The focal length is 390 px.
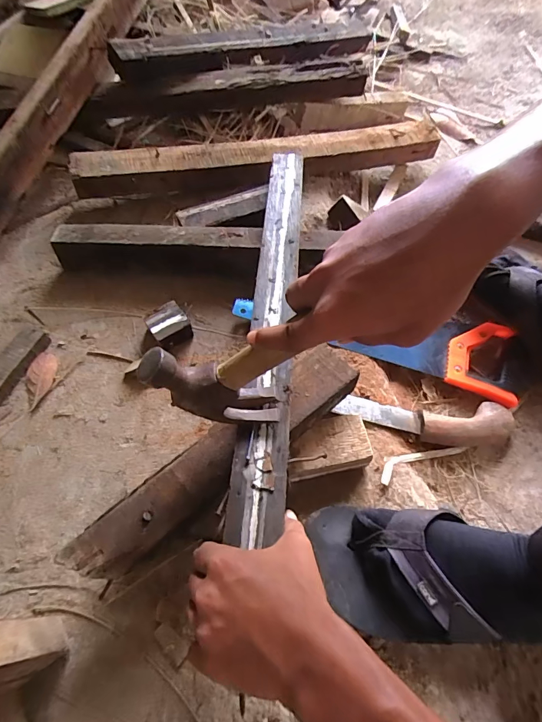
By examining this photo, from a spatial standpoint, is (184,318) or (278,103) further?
(278,103)

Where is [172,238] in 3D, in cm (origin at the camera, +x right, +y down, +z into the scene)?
(-14.3, -17.8, 57.2)

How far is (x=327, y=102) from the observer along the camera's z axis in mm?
800

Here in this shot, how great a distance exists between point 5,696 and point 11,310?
18.15 inches

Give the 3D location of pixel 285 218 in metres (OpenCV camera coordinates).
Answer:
(0.020, -0.200, 0.552)

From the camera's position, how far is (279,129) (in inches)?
31.69

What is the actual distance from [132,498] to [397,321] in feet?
0.955

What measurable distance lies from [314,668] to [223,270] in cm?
49.6

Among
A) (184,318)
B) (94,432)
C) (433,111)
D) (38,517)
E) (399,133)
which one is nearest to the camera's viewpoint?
(38,517)

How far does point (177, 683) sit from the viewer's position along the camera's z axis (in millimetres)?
361

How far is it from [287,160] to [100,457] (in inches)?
20.58

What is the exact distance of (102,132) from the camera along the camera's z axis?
79.9cm

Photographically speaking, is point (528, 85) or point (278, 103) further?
point (528, 85)

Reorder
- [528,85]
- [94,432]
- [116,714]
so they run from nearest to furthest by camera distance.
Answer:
1. [116,714]
2. [94,432]
3. [528,85]

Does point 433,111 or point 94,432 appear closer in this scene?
point 94,432

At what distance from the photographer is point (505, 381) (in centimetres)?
54.3

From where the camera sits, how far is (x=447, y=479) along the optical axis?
48.8 cm

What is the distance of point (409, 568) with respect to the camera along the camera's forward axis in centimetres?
36.6

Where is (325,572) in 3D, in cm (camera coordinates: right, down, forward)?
(5.3, 20.7, 38.6)

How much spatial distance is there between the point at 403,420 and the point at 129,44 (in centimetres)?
79.8

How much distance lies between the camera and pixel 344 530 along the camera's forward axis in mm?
411

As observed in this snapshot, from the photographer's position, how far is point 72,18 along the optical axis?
2.707ft

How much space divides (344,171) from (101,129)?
19.45 inches
